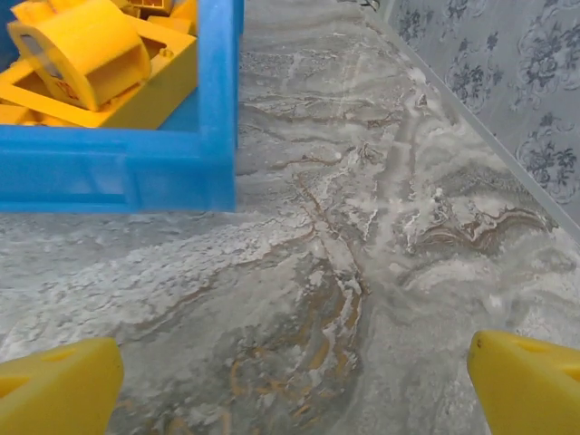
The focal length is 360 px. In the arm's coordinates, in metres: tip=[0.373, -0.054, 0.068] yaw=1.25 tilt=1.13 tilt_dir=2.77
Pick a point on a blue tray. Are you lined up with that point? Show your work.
Blue tray: pixel (178, 167)
Going straight down, the gripper lands at: (281, 398)
Gap right in the image ≈ -0.042 m
Gap up in the image ≈ 0.066 m
Image right, in the arm's axes = (cos(yaw), sin(yaw)) = (cos(1.25), sin(1.25)) = (0.315, 0.949)
Image up, in the arm's axes = (-sin(yaw), cos(yaw)) = (-0.949, 0.315)
Move = gap right × image right + gap up × image up = -0.042 × (0.315, 0.949) + 0.066 × (-0.949, 0.315) = (-0.076, -0.019) m
New position = tip + move = (0.373, -0.054) + (-0.076, -0.019) = (0.297, -0.073) m
Length of the move = √((-0.076)² + (-0.019)²) = 0.078 m
Lined up (within 0.02 m)? 0.078 ≥ 0.02, so no
